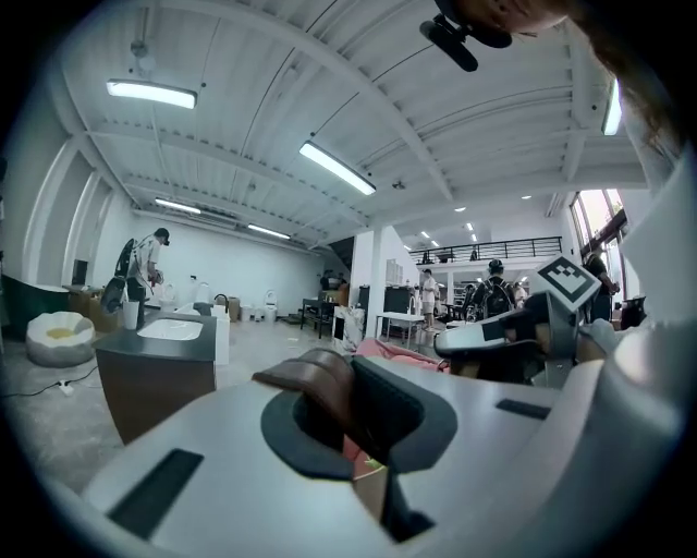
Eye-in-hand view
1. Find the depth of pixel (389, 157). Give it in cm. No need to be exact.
188 cm
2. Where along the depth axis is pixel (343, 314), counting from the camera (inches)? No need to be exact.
122 in
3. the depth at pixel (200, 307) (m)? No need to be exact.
2.37 m
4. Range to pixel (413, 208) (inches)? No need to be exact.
111 in
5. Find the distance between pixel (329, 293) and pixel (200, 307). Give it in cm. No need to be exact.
286 cm
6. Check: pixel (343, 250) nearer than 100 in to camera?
no
